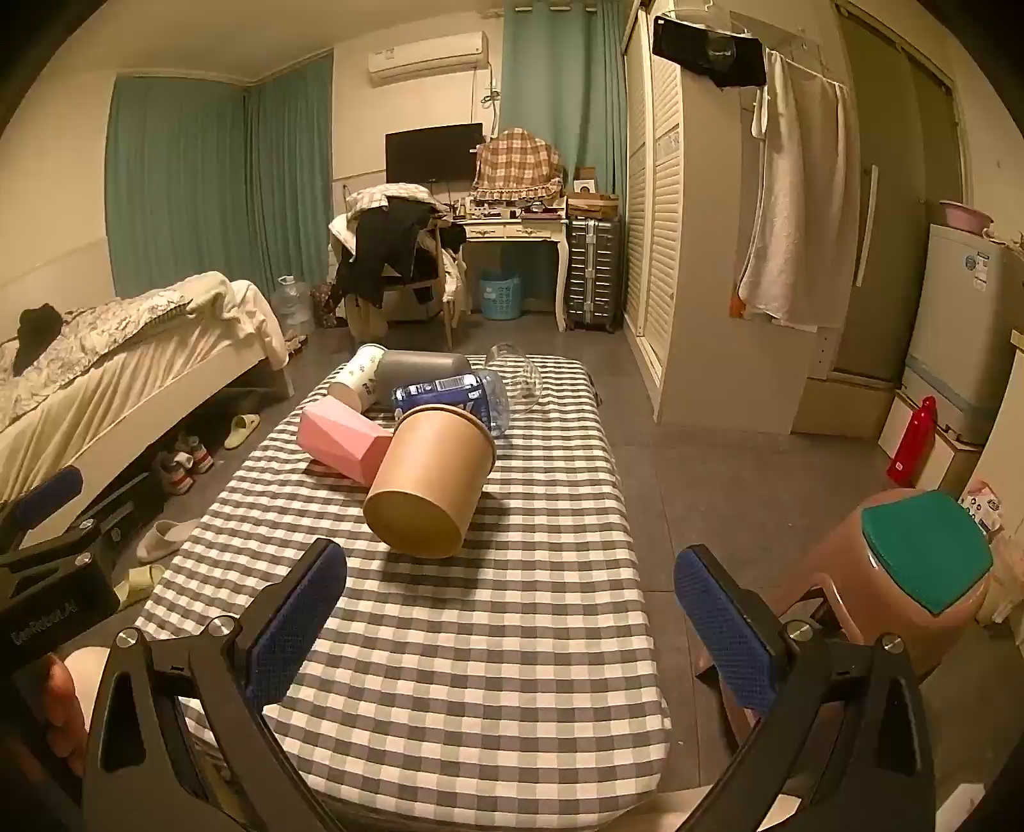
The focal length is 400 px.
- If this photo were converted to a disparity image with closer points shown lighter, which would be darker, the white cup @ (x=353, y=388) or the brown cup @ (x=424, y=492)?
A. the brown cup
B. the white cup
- B
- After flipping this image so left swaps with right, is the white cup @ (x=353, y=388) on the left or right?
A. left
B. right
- B
